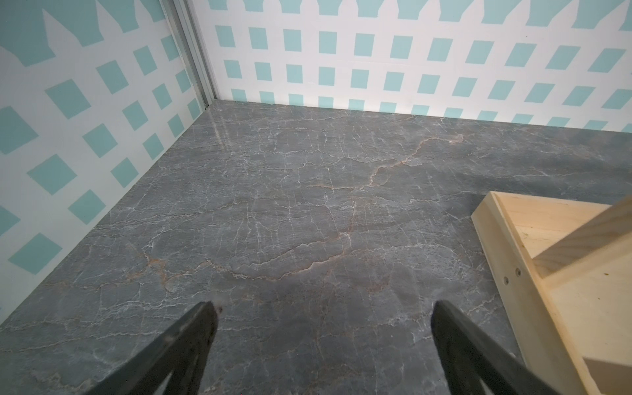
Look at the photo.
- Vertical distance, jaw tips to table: 89 mm
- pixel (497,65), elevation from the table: 72 mm
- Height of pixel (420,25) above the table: 115 mm
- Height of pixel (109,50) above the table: 105 mm
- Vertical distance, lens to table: 192 mm
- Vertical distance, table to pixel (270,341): 0 mm
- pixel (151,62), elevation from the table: 74 mm
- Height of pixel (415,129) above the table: 0 mm
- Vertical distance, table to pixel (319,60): 62 mm
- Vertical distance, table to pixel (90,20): 134 mm
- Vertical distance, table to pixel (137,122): 24 mm
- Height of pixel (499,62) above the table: 75 mm
